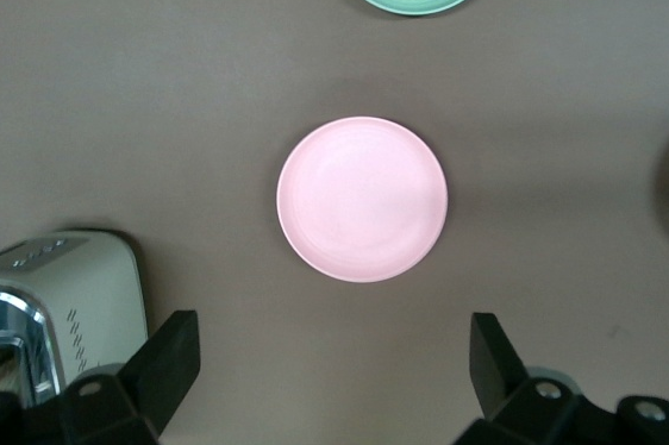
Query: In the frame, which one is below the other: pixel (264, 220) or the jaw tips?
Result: the jaw tips
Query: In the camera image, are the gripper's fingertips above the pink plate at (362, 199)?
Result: nope
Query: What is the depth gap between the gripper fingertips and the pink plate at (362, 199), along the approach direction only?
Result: approx. 395 millimeters
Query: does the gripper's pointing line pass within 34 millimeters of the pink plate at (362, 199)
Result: yep
